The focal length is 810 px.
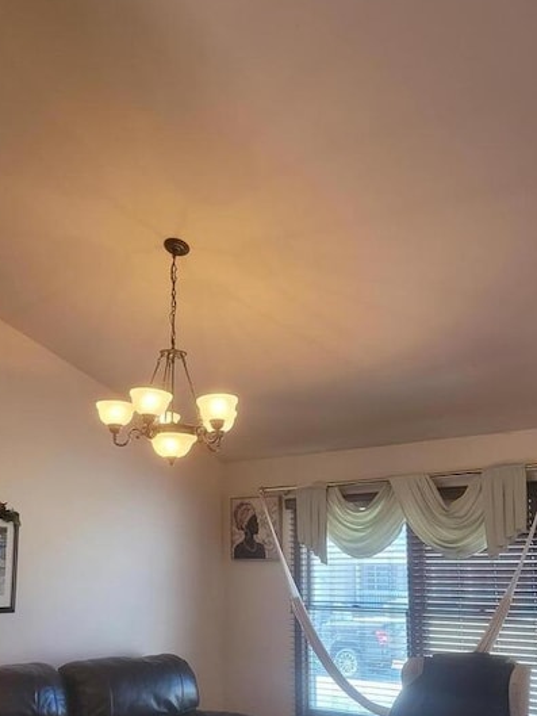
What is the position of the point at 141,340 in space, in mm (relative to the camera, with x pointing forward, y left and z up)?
(4792, 757, 101)

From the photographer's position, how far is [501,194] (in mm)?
3189

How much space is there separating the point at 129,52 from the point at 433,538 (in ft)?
11.2

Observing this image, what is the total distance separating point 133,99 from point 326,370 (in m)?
2.12

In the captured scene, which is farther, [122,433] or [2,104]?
[122,433]

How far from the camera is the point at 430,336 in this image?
4.19 m

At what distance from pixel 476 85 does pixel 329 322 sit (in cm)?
168

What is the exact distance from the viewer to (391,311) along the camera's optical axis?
13.3 feet

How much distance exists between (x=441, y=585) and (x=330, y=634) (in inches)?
36.5

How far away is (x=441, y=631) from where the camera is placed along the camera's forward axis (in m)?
5.01

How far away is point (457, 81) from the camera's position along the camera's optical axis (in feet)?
9.10

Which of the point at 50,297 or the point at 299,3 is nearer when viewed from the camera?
the point at 299,3

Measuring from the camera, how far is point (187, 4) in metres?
2.68

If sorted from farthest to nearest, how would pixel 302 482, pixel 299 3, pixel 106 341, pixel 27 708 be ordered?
1. pixel 302 482
2. pixel 106 341
3. pixel 27 708
4. pixel 299 3

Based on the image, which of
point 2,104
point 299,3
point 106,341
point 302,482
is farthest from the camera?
point 302,482

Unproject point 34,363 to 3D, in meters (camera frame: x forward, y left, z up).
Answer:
(5.10, 1.49, -0.04)

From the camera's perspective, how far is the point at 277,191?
3.42 m

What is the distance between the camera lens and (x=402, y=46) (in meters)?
2.69

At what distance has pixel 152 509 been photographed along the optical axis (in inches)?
224

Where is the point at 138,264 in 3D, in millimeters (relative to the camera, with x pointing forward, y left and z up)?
(4074, 653, 463)

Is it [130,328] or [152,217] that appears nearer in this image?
[152,217]

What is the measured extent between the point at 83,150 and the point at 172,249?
0.67 m

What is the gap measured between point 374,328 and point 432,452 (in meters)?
1.43
